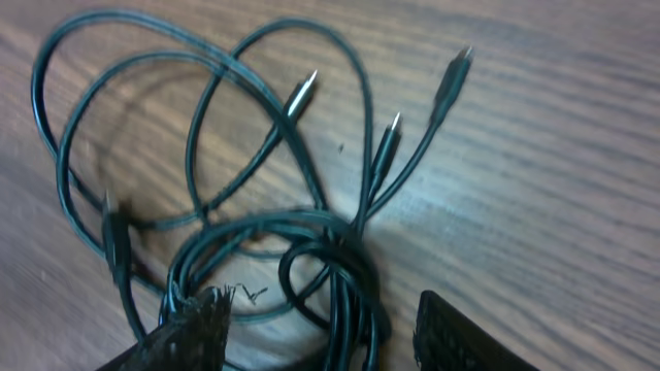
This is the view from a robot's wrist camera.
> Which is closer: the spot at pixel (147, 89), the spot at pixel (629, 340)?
The spot at pixel (629, 340).
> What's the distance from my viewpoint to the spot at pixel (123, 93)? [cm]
19.8 centimeters.
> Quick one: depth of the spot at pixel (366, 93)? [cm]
17.5 centimeters.
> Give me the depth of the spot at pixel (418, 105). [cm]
16.9 centimeters.
